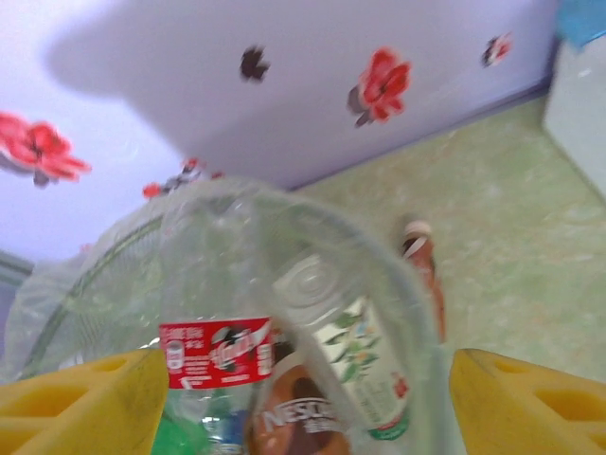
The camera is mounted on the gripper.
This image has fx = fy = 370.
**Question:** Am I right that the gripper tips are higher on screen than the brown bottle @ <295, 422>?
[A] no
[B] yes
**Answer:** B

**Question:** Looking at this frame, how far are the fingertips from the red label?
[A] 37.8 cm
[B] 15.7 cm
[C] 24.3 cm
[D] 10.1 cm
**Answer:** D

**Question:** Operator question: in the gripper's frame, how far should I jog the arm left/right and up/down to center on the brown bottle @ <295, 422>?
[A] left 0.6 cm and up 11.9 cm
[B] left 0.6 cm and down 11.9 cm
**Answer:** B

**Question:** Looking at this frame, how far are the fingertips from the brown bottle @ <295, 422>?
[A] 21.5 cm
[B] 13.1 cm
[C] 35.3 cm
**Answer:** B

